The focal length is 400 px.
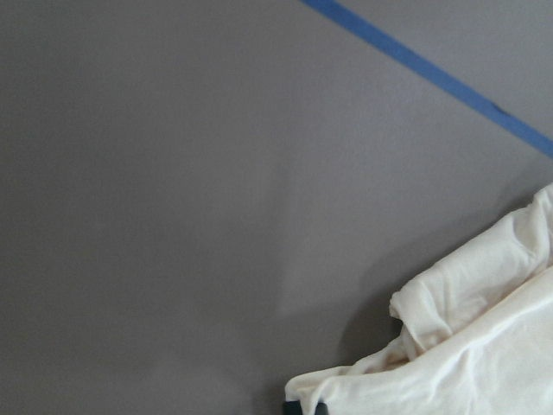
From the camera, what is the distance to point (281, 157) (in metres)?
0.215

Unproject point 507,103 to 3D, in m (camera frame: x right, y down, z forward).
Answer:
(0.148, -0.068, 0.257)

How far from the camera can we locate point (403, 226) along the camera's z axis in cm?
23.3

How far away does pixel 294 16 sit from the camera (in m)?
0.220

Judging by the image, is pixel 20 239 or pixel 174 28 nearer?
pixel 20 239

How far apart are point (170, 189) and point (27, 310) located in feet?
0.275

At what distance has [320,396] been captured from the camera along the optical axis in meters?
0.188

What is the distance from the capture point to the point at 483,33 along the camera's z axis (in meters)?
0.254

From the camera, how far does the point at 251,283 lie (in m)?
0.208

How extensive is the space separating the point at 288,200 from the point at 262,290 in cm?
5.0

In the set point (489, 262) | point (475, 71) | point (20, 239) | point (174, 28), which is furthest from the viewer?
point (475, 71)

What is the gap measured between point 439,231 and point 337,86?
0.341ft

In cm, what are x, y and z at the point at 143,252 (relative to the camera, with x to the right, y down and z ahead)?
(-6.5, 2.0, 19.5)

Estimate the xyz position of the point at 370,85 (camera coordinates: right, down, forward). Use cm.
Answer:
(5.4, -7.2, 23.1)

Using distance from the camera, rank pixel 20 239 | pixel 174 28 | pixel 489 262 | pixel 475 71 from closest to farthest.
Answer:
pixel 20 239, pixel 174 28, pixel 489 262, pixel 475 71

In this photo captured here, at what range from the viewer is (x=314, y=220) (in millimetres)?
219

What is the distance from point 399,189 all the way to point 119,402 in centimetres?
18.3

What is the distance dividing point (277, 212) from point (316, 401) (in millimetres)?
94

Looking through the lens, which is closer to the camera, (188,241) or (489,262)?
(188,241)

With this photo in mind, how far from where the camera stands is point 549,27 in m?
0.273

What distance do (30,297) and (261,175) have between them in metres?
0.122

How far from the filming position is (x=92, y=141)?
0.192 m
